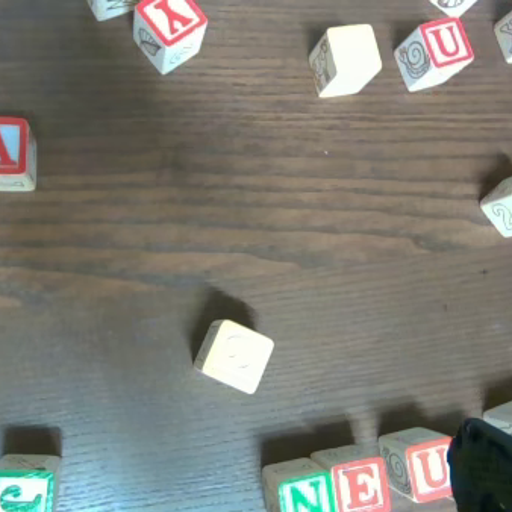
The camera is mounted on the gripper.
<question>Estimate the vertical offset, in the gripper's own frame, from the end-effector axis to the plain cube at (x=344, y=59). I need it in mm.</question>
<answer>Just 58 millimeters up.</answer>
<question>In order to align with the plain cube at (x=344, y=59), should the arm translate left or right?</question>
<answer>It's right for the plain cube at (x=344, y=59).</answer>
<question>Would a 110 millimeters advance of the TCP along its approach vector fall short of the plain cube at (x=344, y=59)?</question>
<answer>Yep</answer>
